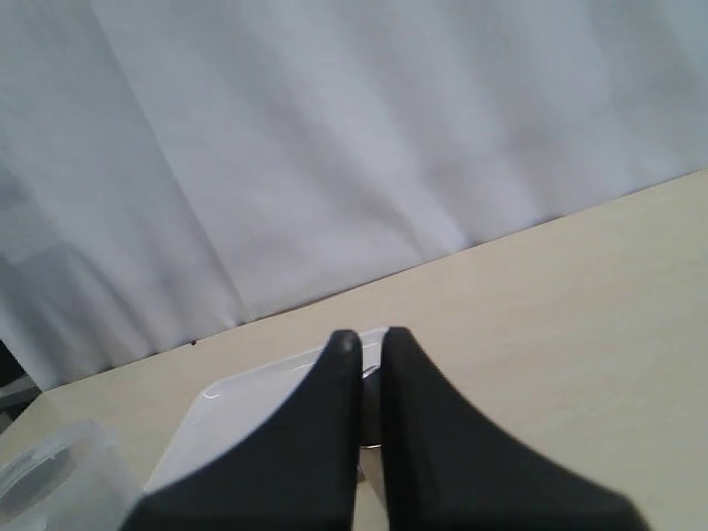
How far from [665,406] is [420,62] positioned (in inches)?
16.73

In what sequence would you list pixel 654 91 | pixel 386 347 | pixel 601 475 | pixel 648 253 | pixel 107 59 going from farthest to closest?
pixel 107 59 → pixel 654 91 → pixel 648 253 → pixel 601 475 → pixel 386 347

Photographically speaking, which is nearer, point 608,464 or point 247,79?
point 608,464

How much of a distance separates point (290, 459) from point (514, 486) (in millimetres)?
26

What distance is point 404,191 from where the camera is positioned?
2.276 ft

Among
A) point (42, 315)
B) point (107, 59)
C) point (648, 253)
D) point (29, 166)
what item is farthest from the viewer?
point (42, 315)

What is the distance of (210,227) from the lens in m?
0.76

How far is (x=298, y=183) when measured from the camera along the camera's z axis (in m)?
0.71

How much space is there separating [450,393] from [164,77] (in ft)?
2.23

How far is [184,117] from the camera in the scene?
69.5 centimetres

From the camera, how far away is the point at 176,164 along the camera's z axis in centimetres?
72.6

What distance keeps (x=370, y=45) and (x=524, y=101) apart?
0.19m

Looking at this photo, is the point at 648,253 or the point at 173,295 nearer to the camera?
the point at 648,253

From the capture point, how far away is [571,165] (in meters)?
0.65

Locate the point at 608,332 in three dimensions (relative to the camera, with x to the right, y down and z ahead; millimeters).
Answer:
(212, 73, 455)

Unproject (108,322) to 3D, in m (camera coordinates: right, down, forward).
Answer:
(-0.389, 0.125, 0.874)

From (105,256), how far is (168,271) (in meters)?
0.10

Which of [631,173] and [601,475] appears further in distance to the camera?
[631,173]

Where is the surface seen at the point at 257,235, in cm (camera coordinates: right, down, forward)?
(-13.3, -1.3, 75.5)

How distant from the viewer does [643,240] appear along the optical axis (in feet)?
1.81

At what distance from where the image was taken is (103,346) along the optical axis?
2.959ft

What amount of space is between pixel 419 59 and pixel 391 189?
6.34 inches

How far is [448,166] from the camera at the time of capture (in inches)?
26.40
